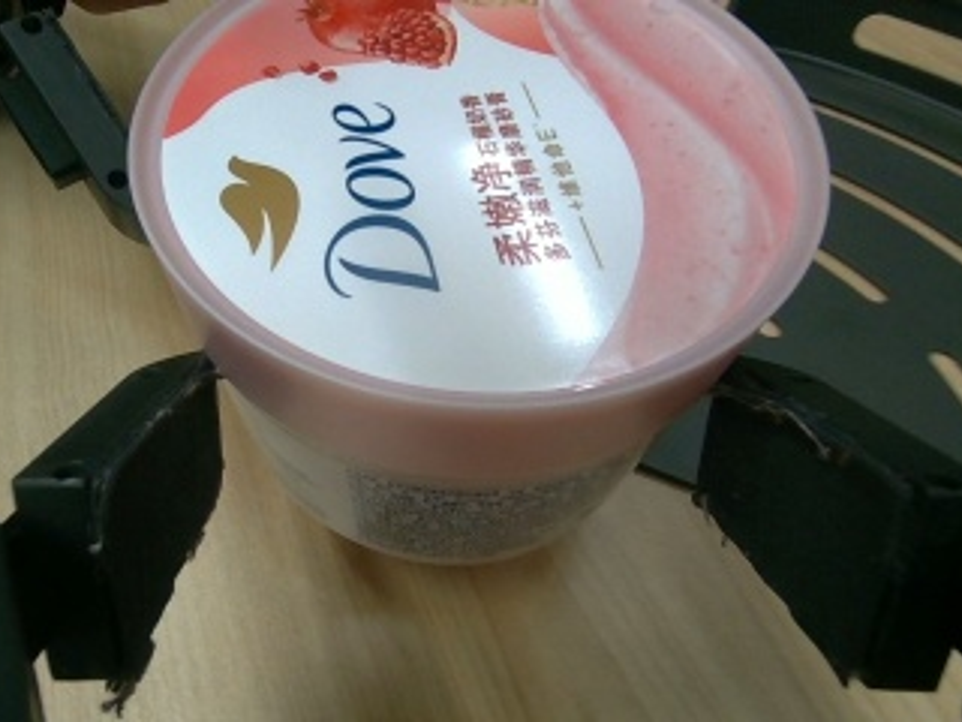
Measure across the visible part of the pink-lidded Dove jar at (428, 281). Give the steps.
True size ≈ 6.7 cm
Edge pixels: (172, 281), (798, 281)
Apparent size = 798 − 172 = 626 px
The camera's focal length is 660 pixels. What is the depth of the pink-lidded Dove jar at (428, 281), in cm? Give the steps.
Depth = focal length × true size ÷ apparent size = 660 × 6.7 ÷ 626 = 7.1 cm
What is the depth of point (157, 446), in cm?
7.3
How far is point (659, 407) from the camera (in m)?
0.071
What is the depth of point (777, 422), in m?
0.077
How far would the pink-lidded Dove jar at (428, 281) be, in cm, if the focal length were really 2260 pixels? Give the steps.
Depth = focal length × true size ÷ apparent size = 2260 × 6.7 ÷ 626 = 24.2 cm
